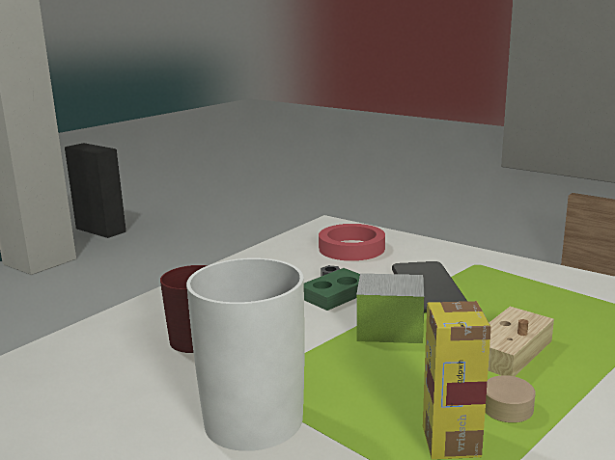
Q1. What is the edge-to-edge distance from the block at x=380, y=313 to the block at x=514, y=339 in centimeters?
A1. 6.0

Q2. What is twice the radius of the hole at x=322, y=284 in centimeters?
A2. 2.5

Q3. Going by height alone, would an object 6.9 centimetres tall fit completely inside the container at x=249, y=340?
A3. Yes.

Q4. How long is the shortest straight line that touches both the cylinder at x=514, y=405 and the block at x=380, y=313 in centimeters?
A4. 12.2

